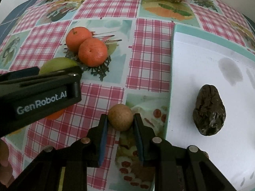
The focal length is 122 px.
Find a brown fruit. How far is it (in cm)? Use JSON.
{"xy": [120, 117], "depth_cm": 10.8}
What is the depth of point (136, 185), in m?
0.097
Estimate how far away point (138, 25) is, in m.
0.173
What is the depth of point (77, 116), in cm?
13.2
